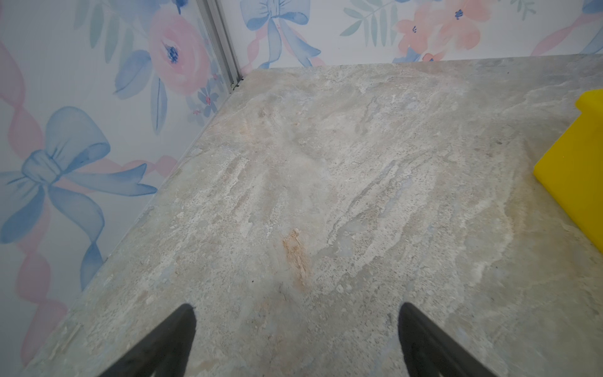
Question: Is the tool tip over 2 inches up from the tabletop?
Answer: Yep

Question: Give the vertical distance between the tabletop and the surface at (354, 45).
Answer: About 1.0 inches

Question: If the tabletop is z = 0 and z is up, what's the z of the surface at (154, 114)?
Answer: About 1.4 inches

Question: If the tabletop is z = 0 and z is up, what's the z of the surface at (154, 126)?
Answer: About 0.9 inches

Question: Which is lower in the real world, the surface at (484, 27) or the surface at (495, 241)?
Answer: The surface at (495, 241)

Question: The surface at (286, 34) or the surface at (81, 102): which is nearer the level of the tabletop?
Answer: The surface at (286, 34)

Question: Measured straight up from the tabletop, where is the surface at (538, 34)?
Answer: About 0.8 inches

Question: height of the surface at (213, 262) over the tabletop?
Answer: About 0.0 inches

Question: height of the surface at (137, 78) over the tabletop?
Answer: About 3.3 inches

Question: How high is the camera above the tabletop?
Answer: About 7.3 inches

